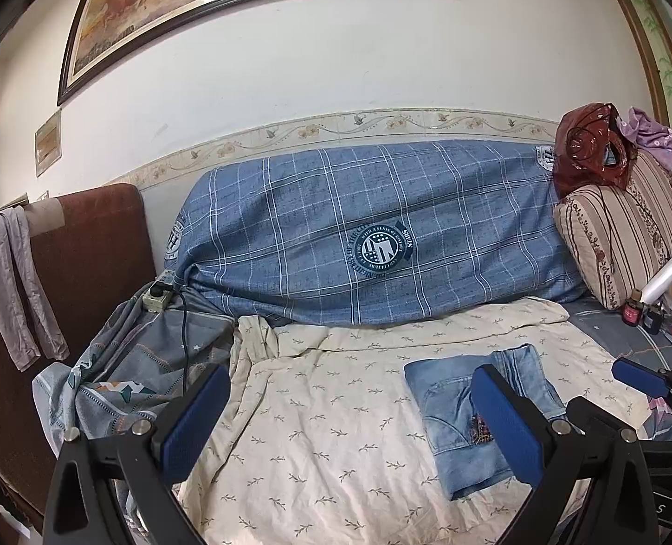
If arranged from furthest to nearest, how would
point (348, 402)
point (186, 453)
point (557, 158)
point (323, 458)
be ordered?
point (557, 158), point (348, 402), point (323, 458), point (186, 453)

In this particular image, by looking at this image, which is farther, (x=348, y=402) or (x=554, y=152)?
(x=554, y=152)

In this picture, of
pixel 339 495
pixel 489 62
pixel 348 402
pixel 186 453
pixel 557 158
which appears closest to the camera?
pixel 186 453

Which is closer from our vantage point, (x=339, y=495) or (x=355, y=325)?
(x=339, y=495)

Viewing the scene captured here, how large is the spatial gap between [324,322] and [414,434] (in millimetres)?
332

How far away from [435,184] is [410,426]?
0.555 meters

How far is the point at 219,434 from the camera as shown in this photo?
38.1 centimetres

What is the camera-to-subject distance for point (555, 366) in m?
0.375

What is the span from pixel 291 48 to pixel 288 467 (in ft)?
3.840

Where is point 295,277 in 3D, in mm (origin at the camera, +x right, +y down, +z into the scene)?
(-95, 11, 659)

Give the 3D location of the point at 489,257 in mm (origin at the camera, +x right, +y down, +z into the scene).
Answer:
(387, -40, 645)

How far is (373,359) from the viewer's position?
1.780 feet

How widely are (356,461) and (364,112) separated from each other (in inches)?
38.10

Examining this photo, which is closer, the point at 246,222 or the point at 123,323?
the point at 123,323

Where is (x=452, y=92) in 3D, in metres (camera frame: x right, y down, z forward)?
(0.414, -0.663, 0.820)

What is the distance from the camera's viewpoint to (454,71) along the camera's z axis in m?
0.790

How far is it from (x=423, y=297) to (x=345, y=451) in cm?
40.4

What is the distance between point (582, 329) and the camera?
455 mm

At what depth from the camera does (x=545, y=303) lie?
55.1 centimetres

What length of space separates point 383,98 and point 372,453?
1.000 meters

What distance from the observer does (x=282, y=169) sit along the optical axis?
701mm

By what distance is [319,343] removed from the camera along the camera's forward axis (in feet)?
1.999

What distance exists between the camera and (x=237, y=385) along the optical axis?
50.9 centimetres
